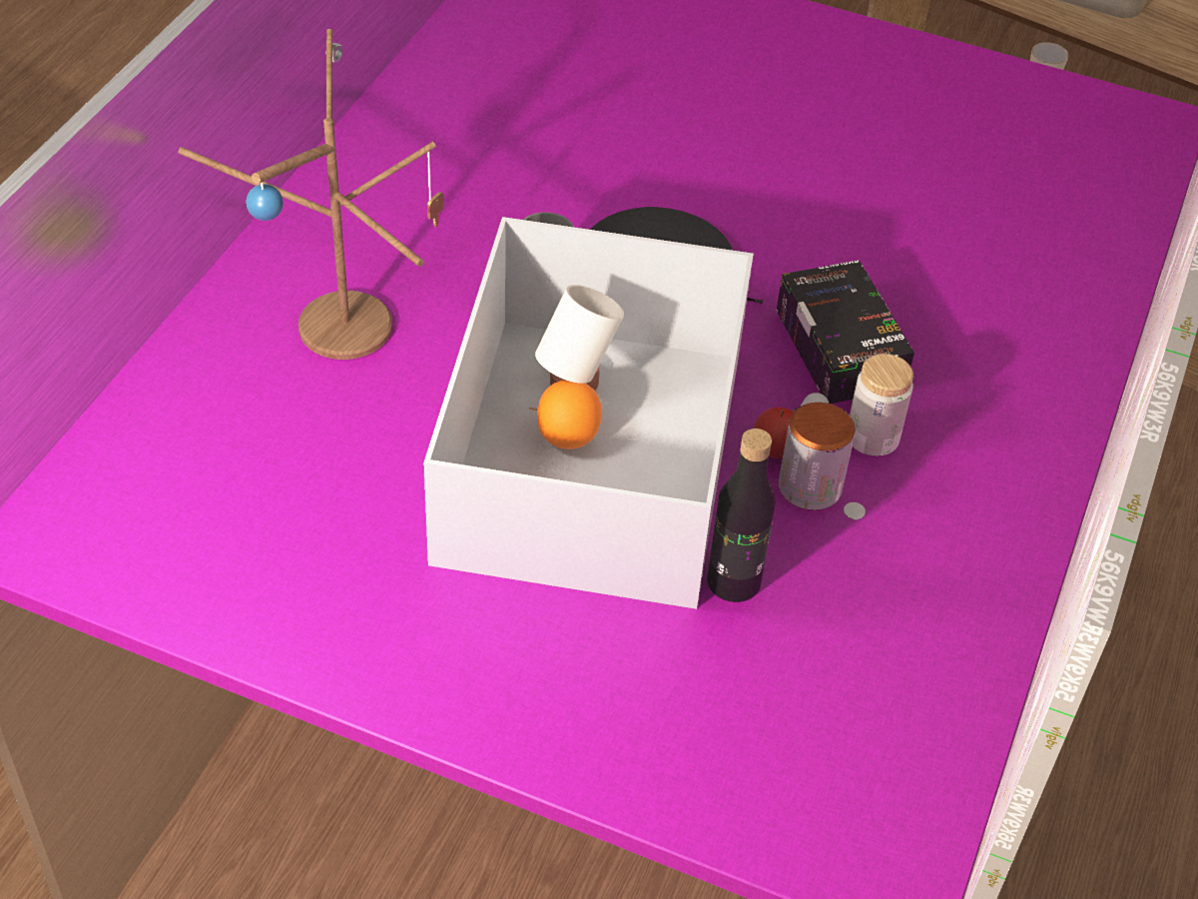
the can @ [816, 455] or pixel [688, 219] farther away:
pixel [688, 219]
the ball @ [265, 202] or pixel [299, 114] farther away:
pixel [299, 114]
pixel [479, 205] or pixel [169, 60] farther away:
pixel [479, 205]
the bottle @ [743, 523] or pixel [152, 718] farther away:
pixel [152, 718]
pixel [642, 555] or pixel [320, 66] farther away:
pixel [320, 66]
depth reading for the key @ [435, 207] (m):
2.1
